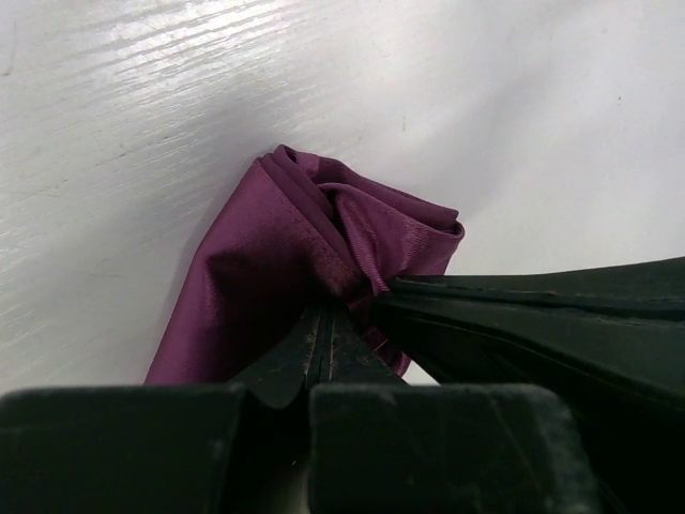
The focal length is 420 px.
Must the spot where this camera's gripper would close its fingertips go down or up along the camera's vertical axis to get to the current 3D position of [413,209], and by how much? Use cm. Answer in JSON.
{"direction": "up", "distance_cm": 3.4}

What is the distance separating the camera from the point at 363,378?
7.9 centimetres

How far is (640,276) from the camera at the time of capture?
8.7 centimetres

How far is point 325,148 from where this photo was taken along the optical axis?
5.52 inches

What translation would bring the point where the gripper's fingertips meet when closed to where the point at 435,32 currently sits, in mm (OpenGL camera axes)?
(39, 101, -3)

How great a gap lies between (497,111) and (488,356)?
5.04 inches

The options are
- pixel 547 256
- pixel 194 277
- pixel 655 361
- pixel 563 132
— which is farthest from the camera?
pixel 547 256

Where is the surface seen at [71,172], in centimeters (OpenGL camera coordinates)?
(-6.8, 2.2, -10.2)

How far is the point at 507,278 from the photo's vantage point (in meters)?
0.104

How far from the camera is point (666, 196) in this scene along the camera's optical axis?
0.320 meters

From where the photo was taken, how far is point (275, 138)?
0.129m

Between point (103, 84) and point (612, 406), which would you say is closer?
point (612, 406)

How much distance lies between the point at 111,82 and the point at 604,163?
26.0 cm

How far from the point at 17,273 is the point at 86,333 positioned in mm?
23

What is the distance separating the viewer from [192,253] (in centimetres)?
12.5

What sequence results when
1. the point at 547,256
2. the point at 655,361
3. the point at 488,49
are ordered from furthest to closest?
1. the point at 547,256
2. the point at 488,49
3. the point at 655,361

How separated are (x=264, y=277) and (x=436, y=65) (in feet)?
0.337

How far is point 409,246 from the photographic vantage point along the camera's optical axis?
0.418 feet

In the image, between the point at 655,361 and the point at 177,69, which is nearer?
the point at 655,361

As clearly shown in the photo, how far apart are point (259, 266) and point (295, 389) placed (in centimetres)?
5.8

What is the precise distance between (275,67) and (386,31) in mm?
44

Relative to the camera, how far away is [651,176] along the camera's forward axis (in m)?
0.294

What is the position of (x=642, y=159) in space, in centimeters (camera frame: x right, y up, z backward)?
(20.0, 7.0, -27.8)

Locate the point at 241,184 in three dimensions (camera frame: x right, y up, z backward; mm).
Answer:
(-31, 23, -123)

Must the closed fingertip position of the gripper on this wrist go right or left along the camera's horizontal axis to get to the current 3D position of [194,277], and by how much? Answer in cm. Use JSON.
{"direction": "left", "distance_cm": 3.8}

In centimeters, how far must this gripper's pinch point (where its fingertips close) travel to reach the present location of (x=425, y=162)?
7.0
